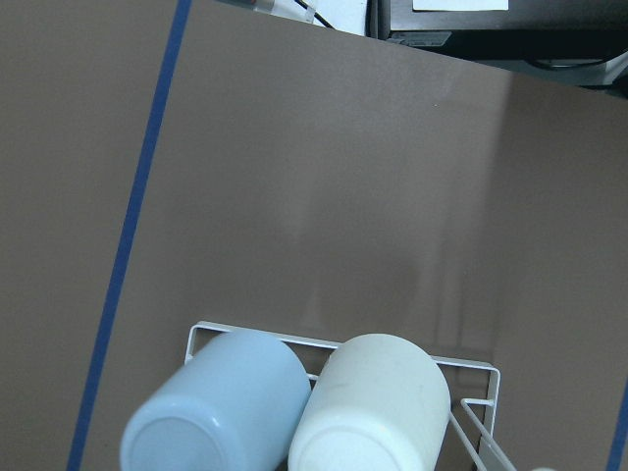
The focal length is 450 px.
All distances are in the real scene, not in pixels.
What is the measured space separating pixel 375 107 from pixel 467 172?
0.085 m

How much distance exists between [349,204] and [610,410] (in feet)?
0.839

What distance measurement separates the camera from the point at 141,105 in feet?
1.119

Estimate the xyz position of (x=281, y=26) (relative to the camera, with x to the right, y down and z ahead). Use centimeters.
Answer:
(-2.6, -15.6, 34.1)

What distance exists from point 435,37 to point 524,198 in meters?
0.159

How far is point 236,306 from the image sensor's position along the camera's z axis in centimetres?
34.3

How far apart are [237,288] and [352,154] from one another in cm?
13.4

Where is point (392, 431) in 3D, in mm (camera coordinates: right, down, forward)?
(31, 80, 183)

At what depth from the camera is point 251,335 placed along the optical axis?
0.760 feet

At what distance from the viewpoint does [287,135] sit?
0.342 m

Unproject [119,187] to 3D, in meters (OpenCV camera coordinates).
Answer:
(-0.147, -0.035, 0.342)

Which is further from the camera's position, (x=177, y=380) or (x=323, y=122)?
(x=323, y=122)

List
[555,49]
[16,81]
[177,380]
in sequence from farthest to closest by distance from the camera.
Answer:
1. [555,49]
2. [16,81]
3. [177,380]

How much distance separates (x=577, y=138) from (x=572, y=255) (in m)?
0.089

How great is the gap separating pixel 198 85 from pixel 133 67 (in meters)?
0.051

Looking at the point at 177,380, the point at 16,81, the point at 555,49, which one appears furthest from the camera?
the point at 555,49

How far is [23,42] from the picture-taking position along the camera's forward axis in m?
0.339

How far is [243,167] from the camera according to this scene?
34.2 cm

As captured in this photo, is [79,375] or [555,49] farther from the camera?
[555,49]

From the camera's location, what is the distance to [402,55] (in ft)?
1.121

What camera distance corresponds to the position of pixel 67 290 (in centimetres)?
34.2

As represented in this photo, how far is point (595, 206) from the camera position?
345mm
